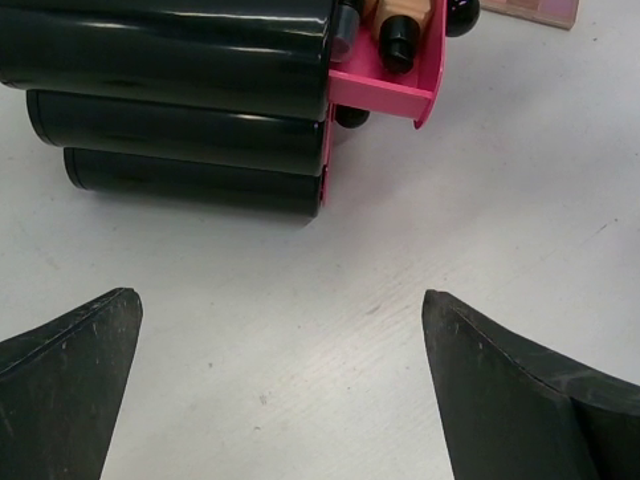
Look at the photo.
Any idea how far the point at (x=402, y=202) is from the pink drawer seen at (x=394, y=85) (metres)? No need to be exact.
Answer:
0.16 metres
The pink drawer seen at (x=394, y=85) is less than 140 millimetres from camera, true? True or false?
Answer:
false
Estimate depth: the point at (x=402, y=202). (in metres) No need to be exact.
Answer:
0.43 metres
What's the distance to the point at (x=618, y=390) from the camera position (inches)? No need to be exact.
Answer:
3 inches
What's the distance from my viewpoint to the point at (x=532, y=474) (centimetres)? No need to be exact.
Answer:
8 centimetres
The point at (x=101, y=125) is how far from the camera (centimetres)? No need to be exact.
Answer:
33 centimetres
